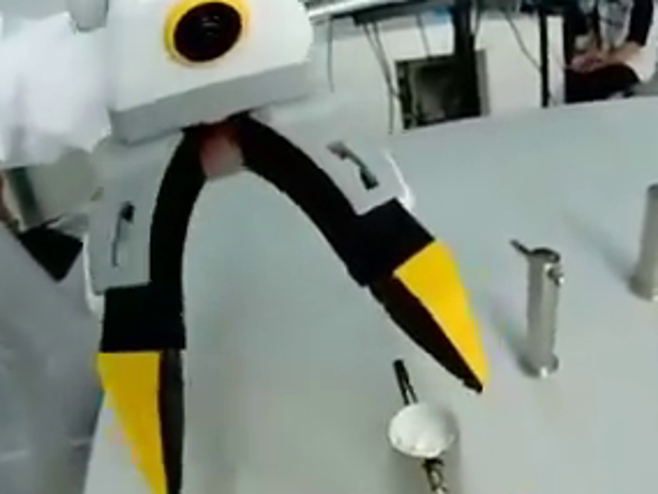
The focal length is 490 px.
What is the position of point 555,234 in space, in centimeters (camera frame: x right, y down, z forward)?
(15.5, -1.1, 31.3)

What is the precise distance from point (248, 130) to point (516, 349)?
0.163 meters

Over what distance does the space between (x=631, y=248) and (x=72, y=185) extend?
3698 millimetres

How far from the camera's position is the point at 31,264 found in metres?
0.286

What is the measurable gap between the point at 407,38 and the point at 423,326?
6.131 ft

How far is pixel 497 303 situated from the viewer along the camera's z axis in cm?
26.3

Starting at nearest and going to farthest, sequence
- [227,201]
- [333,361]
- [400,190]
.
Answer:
[400,190] → [333,361] → [227,201]

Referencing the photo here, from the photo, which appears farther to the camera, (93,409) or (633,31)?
(633,31)

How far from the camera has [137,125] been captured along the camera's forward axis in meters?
0.162

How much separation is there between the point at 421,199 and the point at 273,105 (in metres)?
0.241

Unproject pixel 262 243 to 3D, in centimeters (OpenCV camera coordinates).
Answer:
(-5.4, -0.3, 39.0)

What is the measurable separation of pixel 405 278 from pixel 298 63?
8.4cm

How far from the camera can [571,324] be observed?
233mm

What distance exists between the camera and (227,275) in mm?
358

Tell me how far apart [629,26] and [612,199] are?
84.70 inches

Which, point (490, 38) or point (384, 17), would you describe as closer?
point (384, 17)

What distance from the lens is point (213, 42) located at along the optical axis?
0.144 m

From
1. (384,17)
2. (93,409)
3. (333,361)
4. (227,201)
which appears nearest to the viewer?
(333,361)

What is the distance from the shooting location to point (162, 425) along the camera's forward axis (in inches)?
4.97

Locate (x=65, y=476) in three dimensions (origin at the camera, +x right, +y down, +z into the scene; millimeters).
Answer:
(-159, 126, 233)

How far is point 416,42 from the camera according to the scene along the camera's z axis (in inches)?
71.11

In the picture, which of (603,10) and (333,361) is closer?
(333,361)

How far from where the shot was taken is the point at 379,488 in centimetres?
17.8
